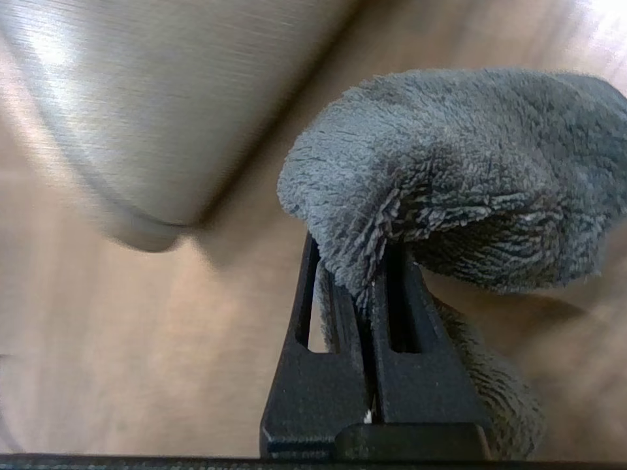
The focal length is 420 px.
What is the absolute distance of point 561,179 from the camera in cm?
12.2

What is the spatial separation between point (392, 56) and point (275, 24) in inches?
3.33

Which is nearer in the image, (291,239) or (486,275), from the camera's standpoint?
(486,275)

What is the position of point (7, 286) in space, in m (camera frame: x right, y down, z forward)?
(-0.522, 0.088, 0.725)

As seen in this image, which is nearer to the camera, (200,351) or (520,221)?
(520,221)

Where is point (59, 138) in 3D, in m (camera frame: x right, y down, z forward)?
(-0.132, -0.050, 0.221)

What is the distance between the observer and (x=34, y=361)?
2.180 ft

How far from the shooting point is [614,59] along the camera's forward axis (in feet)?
0.571

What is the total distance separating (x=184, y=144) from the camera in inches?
8.94

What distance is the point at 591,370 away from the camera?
190 millimetres

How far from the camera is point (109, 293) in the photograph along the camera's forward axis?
1.568ft

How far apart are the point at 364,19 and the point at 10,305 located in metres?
0.764

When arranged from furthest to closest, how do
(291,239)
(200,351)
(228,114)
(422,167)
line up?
(200,351), (291,239), (228,114), (422,167)

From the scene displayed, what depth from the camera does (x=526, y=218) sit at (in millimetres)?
118

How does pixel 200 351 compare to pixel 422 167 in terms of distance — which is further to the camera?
pixel 200 351

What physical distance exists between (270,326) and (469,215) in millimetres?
238

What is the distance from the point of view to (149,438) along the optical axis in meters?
0.446

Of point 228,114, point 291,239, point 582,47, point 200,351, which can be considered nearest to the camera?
point 582,47

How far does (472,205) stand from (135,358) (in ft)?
1.430

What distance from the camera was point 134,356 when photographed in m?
0.454

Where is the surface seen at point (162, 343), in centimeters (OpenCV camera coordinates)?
(-14.8, 10.7, 41.7)

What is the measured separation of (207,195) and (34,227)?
1.579 feet

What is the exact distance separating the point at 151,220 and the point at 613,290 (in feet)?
0.814
